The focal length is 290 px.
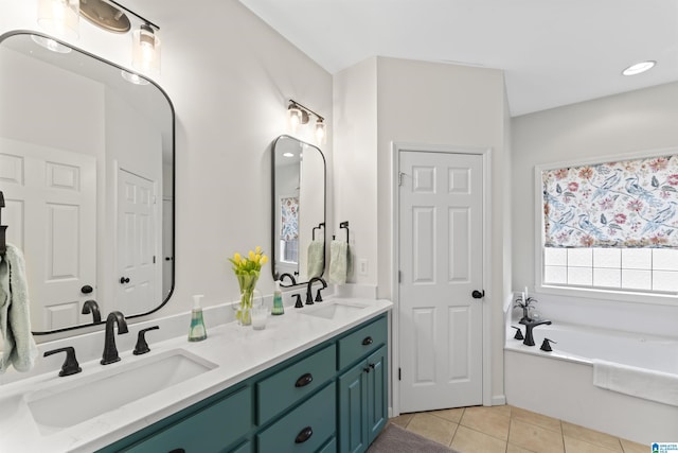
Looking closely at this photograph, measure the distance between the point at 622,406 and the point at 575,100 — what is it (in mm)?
2769

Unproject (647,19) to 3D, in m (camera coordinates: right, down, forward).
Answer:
(2.01, -1.35, 1.92)

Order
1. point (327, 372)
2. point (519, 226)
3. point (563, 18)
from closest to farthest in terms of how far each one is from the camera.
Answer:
point (327, 372)
point (563, 18)
point (519, 226)

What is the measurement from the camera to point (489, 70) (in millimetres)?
2449

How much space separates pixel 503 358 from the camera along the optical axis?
2441 millimetres

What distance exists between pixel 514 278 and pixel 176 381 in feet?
11.4

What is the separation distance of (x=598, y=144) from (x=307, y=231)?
3071 mm

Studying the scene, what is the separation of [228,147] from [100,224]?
0.76m

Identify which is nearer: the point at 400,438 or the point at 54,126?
the point at 54,126

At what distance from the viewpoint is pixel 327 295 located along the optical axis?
240 cm

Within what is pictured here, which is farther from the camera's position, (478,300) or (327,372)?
(478,300)

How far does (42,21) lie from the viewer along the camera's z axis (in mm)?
1006

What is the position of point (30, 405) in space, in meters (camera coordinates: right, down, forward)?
(-0.92, 0.53, 0.88)

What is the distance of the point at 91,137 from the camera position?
3.69 feet

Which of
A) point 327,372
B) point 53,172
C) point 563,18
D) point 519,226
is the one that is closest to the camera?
point 53,172

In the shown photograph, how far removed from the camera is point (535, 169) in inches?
129

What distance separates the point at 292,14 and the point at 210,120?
926 mm

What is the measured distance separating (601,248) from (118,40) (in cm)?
414

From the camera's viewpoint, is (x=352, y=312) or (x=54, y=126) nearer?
(x=54, y=126)

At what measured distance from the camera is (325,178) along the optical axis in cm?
244

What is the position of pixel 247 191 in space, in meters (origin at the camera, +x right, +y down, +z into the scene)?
(-0.56, -0.21, 1.79)

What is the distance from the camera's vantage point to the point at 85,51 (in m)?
1.13

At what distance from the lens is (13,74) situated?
37.7 inches
